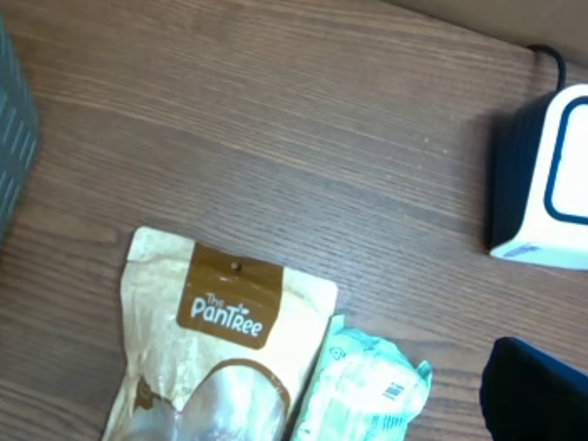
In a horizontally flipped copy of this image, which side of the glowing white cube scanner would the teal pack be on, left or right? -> Right.
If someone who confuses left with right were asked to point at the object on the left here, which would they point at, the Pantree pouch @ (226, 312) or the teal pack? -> The teal pack.
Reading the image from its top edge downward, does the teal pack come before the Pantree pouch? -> No.
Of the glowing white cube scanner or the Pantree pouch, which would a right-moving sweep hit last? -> The glowing white cube scanner.
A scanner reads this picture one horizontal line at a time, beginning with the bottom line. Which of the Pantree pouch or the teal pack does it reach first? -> The teal pack.
